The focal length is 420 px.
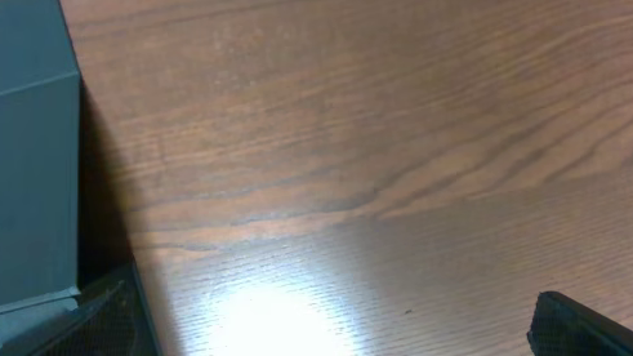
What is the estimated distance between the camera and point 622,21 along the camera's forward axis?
33.2cm

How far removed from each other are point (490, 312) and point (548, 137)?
157mm

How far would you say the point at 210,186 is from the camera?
358mm

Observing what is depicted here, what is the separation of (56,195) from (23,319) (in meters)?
0.14

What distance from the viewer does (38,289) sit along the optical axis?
285 millimetres

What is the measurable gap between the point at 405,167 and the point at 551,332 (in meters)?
0.27

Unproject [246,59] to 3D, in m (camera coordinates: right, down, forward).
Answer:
(-0.058, -0.098, 0.348)

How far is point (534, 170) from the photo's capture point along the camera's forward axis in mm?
345

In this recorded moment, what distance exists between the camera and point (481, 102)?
13.49 inches

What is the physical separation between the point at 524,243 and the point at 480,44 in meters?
0.17

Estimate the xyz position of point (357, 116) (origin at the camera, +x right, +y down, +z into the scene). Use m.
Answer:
(0.034, -0.051, 0.348)

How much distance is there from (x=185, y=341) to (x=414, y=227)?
0.733ft

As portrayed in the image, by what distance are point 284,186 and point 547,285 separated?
241 millimetres

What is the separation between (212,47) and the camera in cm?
34.9

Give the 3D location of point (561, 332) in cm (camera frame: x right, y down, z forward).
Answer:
(5.0, 3.1, 8.3)

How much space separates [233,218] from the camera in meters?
0.36

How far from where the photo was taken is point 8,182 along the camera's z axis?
321mm

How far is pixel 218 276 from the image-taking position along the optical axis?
0.36 meters
